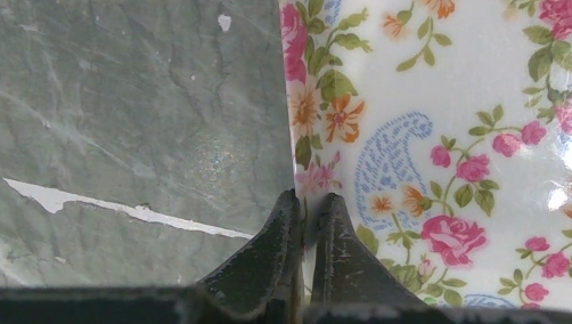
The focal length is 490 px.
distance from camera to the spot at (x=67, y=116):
16.2 centimetres
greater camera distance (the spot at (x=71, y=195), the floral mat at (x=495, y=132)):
the spot at (x=71, y=195)
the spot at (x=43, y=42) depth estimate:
15.3 centimetres
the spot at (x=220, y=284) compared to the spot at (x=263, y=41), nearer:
the spot at (x=220, y=284)
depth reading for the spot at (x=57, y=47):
15.2 centimetres
